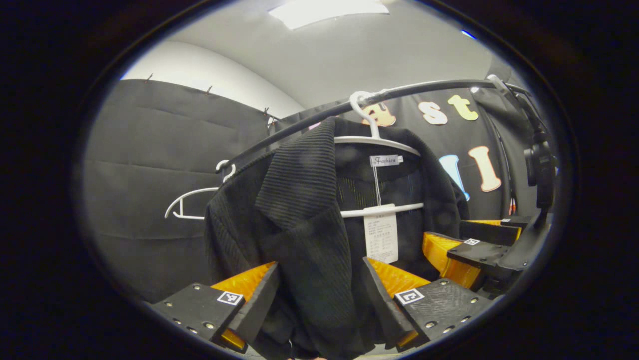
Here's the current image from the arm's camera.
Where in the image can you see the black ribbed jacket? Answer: [304, 210]
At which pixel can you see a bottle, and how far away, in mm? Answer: I don't see a bottle.
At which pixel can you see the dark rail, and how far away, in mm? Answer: [309, 120], 272mm
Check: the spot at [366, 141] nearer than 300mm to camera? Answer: Yes
